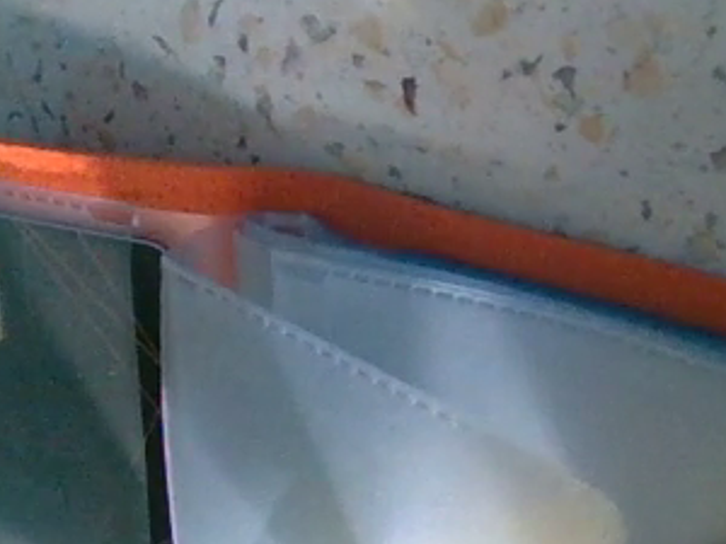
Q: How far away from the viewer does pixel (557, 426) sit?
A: Depth: 8.7 centimetres.
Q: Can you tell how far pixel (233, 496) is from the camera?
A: Looks like 10.8 centimetres.
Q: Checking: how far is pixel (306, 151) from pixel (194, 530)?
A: 4.6 centimetres or so.
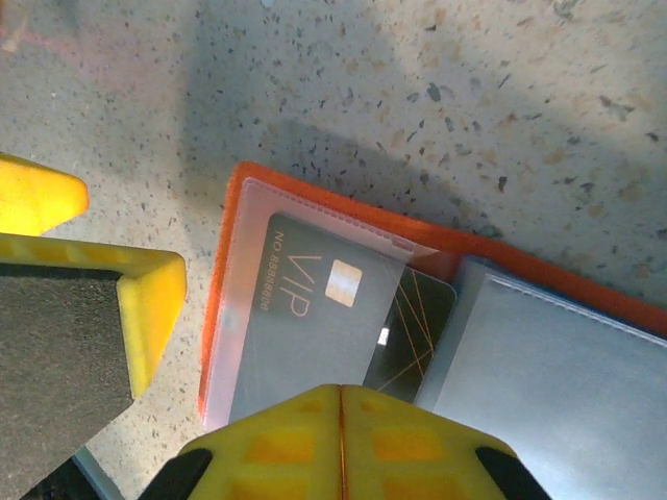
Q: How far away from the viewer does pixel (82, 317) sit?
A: Depth: 8.6 centimetres.
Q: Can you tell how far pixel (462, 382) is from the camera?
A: Looks like 10.2 centimetres.
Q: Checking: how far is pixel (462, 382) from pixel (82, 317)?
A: 8.9 centimetres or so.
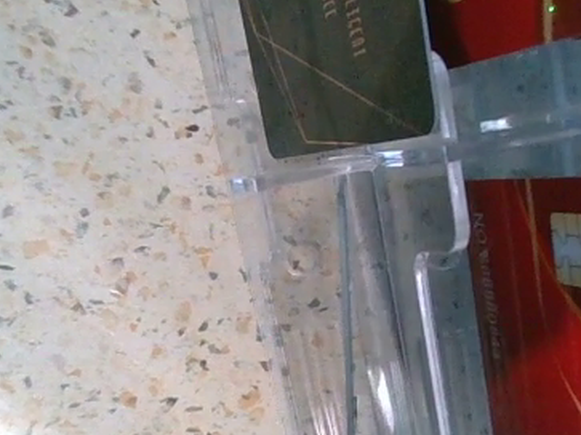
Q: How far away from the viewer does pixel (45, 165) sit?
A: Depth: 13.0 centimetres.
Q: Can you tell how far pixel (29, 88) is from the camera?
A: Looks like 12.9 centimetres.
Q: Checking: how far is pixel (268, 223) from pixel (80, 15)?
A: 5.3 centimetres or so.
